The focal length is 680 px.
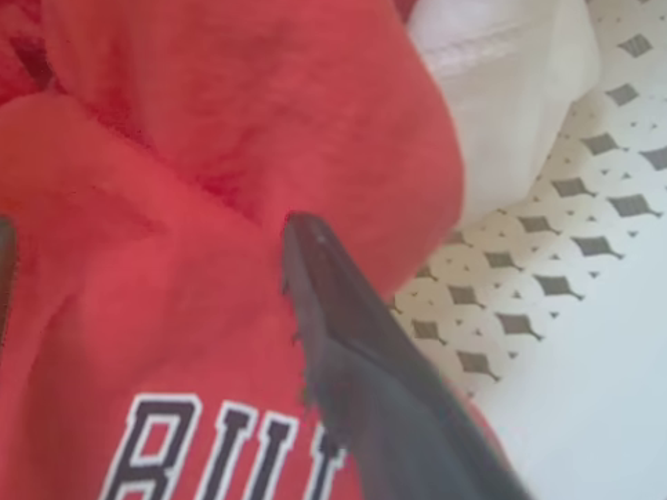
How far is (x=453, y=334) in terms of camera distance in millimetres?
173

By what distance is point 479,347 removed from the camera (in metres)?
0.17

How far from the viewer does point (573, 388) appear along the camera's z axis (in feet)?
0.51

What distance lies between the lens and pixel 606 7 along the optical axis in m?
0.17

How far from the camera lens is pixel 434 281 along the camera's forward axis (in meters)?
0.18

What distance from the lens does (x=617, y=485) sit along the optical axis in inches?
5.54

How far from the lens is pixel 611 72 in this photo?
171 mm

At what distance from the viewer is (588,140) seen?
0.18 m
